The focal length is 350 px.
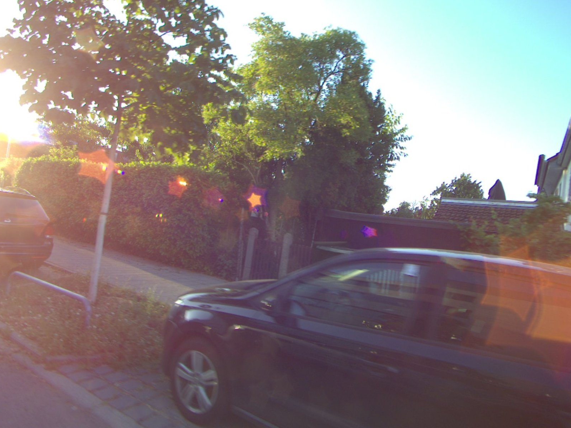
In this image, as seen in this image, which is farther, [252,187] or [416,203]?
[416,203]

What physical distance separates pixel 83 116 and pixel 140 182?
4.87 meters

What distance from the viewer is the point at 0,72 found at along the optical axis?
12.9 feet

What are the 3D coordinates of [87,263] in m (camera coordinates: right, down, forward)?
(-4.57, 1.11, 8.24)

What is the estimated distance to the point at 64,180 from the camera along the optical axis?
12.1 meters

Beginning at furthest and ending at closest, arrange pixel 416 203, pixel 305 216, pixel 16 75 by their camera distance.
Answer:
1. pixel 416 203
2. pixel 305 216
3. pixel 16 75

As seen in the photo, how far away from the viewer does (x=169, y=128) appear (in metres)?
4.82

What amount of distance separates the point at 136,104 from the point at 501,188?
16264mm

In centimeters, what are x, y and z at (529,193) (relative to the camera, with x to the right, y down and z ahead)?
(420, -34, 598)

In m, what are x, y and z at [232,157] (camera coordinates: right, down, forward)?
(-1.60, -1.64, 10.77)

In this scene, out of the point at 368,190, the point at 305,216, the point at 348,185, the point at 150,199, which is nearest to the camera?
the point at 150,199

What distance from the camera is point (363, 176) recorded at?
1149cm

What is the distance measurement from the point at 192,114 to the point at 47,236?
13.0ft

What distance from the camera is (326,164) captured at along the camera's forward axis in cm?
890

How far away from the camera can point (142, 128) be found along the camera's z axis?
182 inches

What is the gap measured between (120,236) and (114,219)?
517mm

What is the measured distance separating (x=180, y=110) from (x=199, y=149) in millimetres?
691

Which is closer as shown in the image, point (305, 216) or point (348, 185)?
point (348, 185)

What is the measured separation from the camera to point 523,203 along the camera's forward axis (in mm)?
14740

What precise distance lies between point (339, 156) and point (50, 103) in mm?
6370

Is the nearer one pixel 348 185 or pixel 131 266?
pixel 131 266

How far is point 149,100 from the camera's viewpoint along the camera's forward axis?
3.87 meters

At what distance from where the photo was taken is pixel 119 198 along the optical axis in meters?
10.3
